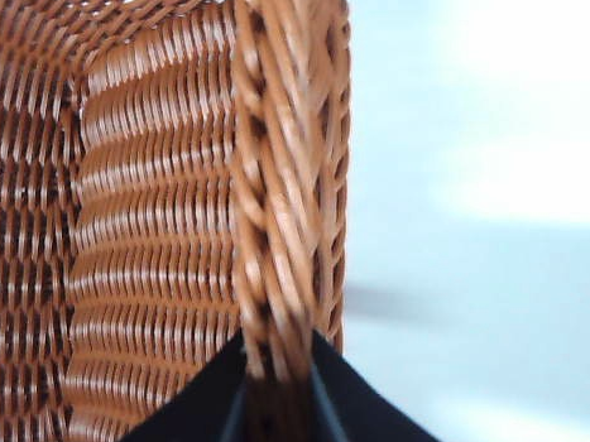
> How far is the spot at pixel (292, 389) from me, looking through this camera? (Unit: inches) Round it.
4 inches
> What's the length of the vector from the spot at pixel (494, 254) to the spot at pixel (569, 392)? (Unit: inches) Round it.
2 inches
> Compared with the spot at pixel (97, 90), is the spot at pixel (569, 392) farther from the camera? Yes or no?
no
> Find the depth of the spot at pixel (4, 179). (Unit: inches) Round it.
9 inches
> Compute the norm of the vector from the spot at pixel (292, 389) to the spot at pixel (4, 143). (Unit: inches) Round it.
8 inches
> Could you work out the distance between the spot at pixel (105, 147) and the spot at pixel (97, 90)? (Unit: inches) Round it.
1 inch
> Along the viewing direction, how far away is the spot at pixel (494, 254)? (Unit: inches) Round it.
8 inches
